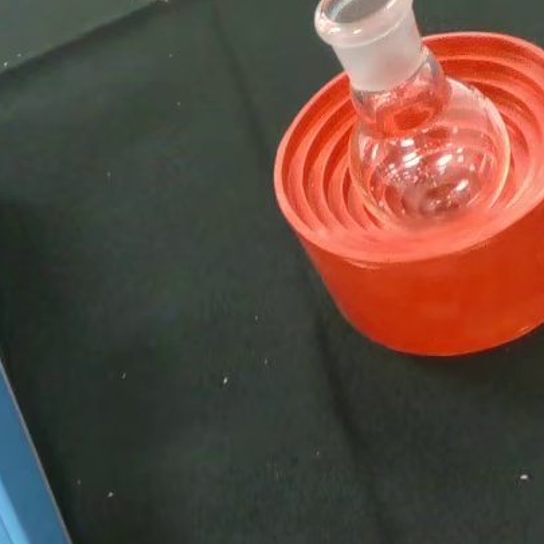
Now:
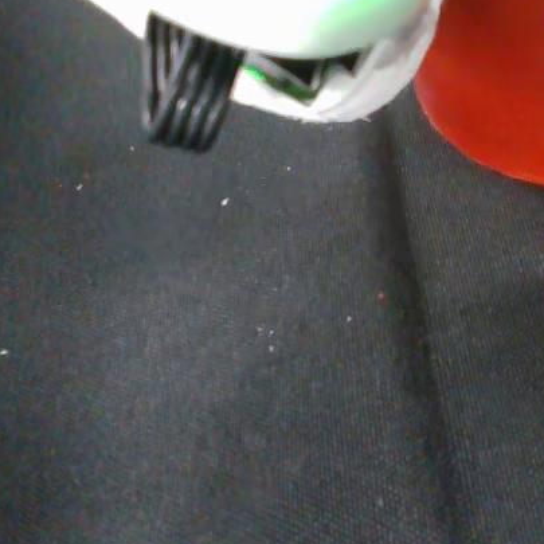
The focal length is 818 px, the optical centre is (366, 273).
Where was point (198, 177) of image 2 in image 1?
[204, 364]
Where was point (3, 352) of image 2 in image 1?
[110, 494]
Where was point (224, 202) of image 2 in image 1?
[225, 380]
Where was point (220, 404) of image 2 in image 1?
[254, 508]
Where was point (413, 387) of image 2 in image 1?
[358, 482]
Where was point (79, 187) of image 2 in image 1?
[124, 378]
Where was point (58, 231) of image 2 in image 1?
[119, 411]
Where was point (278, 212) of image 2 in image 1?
[261, 384]
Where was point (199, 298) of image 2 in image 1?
[225, 445]
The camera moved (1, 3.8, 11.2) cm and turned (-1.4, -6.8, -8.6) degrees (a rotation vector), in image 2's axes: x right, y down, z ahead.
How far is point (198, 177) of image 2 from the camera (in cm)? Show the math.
Match in image 1: (204, 364)
Lens distortion: small
Without the rotation = (204, 364) rotated by (1.4, 6.8, 8.6) degrees = (293, 325)
Shift in y = 325 − 177 = 148 px
Pixels from centre = 325 − 273 = 52 px
Depth = (focal length × move down − pixels from centre × move ahead) / shift = (818 × 3.8 − 52 × 11.2) / 148 = (3108.4 − 582.4) / 148 = 2526 / 148 = 17.1 cm
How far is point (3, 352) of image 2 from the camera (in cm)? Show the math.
Match in image 1: (110, 494)
Lens distortion: small
Without the rotation = (110, 494) rotated by (1.4, 6.8, 8.6) degrees = (187, 434)
Shift in x = 187 − 3 = 184 px
Pixels from centre = 187 − 366 = -179 px
Depth = (focal length × move right − pixels from centre × move ahead) / shift = (818 × 1 − (-179) × 11.2) / 184 = (818 − (-2004.8)) / 184 = 2822.8 / 184 = 15.3 cm
